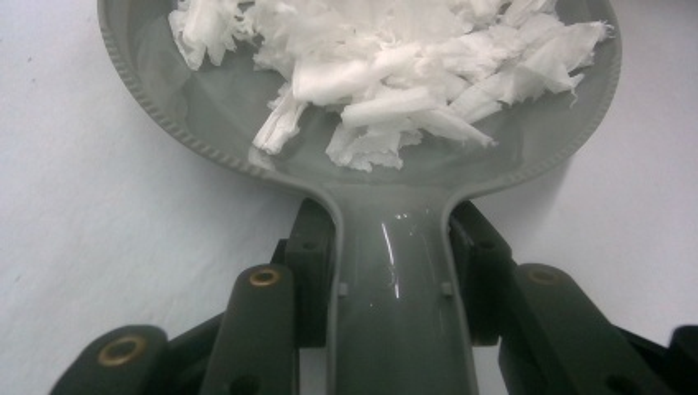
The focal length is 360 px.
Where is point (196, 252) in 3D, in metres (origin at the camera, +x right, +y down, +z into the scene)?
(-0.049, 0.018, 0.115)

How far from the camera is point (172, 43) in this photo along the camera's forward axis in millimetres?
123

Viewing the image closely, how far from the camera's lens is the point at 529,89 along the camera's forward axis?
0.420ft

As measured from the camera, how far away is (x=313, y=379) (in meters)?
0.085

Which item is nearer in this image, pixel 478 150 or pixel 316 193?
pixel 316 193

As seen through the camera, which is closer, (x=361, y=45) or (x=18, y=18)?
(x=361, y=45)

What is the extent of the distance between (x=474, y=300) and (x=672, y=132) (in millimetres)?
169

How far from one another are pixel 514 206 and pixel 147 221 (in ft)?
0.425

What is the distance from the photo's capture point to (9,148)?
12.2cm

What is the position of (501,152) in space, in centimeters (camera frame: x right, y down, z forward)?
(4.8, -1.4, 11.3)

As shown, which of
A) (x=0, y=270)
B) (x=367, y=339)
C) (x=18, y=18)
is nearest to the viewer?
(x=367, y=339)

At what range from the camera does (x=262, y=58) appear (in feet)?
0.421

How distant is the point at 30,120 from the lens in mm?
127

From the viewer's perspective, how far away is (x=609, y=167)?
156mm

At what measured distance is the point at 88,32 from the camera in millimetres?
147

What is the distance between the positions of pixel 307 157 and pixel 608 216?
127mm

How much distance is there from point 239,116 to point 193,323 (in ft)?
0.216

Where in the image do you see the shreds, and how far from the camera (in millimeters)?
[395, 74], 119 millimeters
